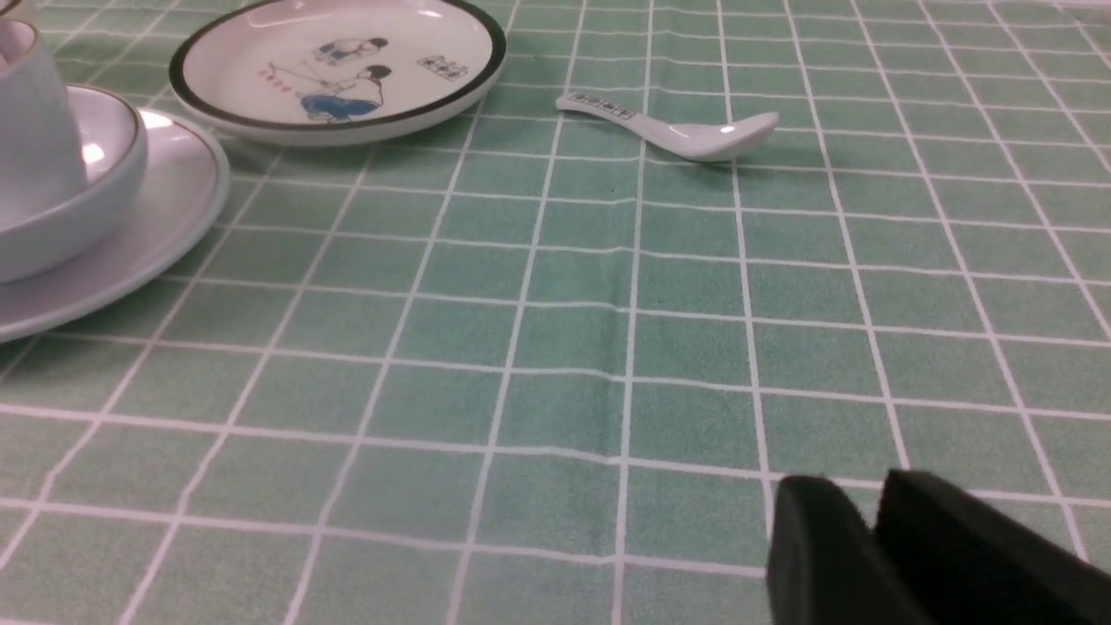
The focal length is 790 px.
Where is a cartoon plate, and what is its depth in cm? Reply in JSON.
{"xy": [325, 72], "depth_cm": 47.7}
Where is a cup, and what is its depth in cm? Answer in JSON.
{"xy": [40, 135], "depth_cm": 30.6}
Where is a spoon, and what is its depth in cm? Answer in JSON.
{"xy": [700, 141], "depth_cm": 40.7}
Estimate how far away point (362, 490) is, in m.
0.27
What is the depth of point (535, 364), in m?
0.31
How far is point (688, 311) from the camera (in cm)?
33.4
